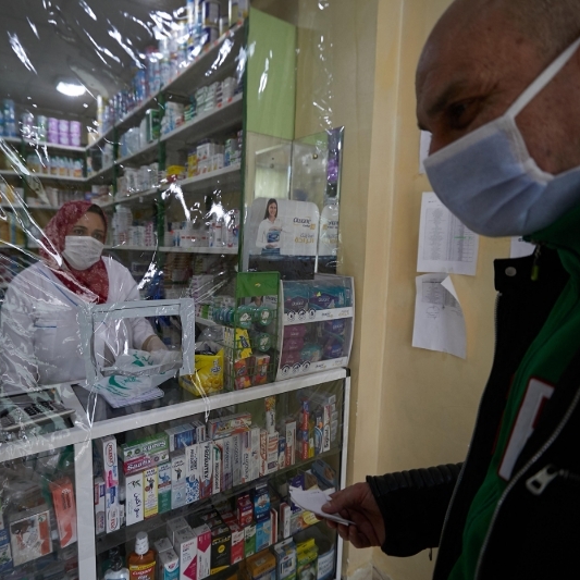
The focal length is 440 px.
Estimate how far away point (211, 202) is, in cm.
158.6
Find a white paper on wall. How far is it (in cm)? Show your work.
Pixel: (444, 241)
Opposite edges: (423, 194), (468, 275)
Size in the image = sqrt((468 - 423)^2 + (275 - 194)^2) = 93 px
True size ≈ 32.8 cm
Distance = focal length * true size / size in the image = 440 * 32.8 / 93 = 155.2 cm
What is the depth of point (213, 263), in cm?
156.5
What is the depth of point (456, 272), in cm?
153.3
